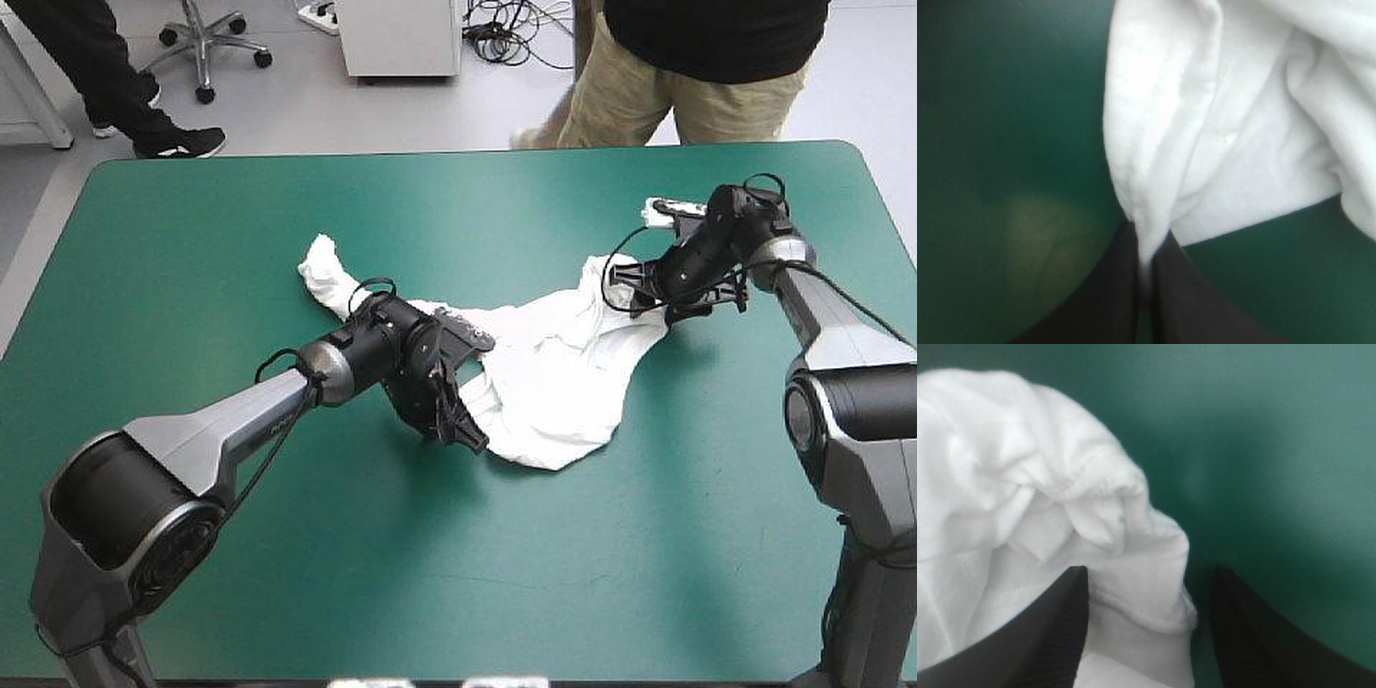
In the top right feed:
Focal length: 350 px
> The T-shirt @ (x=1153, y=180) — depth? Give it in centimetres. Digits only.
10.4
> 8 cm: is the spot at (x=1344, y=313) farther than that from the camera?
yes
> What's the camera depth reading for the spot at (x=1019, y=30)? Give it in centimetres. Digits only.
10.1
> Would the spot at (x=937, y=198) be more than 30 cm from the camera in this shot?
no
